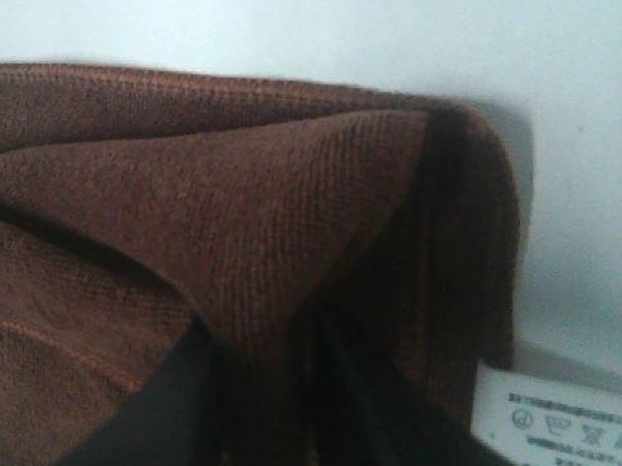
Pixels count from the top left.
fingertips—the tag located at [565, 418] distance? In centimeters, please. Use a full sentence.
The gap between the jaw tips and the tag located at [565, 418] is about 6.4cm.
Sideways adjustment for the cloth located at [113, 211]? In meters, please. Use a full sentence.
Seen from the wrist camera, the cloth located at [113, 211] is offset from the fingertips by 0.031m to the left.
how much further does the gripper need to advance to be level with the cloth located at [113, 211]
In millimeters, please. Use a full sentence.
Moving straight along its axis, the tool tip reaches the level of the cloth located at [113, 211] after 21mm.
